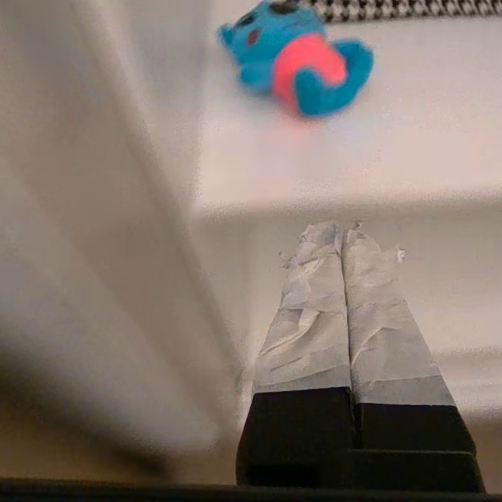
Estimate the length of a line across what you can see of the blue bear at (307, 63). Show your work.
Real size: about 17.3 cm
Edge pixels: (230, 24), (359, 90)
Apparent size = sqrt((359 - 230)^2 + (90 - 24)^2) = 145 px
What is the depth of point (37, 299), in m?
0.330
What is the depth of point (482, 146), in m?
0.478
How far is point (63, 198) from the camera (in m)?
0.281
